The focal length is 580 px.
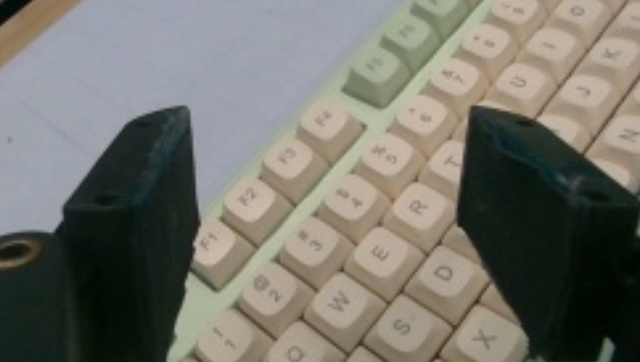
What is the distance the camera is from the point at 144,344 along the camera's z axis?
0.08 m

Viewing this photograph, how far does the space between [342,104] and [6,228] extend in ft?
0.58

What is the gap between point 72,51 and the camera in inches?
13.73

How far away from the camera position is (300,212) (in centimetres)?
18.7

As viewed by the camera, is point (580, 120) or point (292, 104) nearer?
point (580, 120)

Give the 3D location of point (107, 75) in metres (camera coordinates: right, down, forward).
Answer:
(-0.121, -0.060, 0.322)

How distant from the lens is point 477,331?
148 mm

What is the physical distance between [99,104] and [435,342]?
23.3 centimetres

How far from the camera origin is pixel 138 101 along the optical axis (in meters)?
0.30

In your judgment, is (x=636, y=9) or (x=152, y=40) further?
(x=152, y=40)

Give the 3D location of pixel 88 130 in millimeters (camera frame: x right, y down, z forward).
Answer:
(-122, -26, 297)

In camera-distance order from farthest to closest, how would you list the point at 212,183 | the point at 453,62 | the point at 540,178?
the point at 212,183 > the point at 453,62 > the point at 540,178

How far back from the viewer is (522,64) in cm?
19.5

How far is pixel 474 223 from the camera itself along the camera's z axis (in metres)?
0.11

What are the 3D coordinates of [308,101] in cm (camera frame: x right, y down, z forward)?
(-0.6, -3.5, 25.7)

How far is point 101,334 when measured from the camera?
8.1cm

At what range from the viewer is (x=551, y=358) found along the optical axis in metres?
0.09

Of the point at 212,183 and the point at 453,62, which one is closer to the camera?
the point at 453,62

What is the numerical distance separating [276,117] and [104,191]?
0.18m

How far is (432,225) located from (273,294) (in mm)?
50

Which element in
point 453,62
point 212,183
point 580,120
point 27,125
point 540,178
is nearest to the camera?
point 540,178

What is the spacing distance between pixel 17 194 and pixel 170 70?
101mm

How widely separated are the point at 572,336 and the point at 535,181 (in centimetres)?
2.3
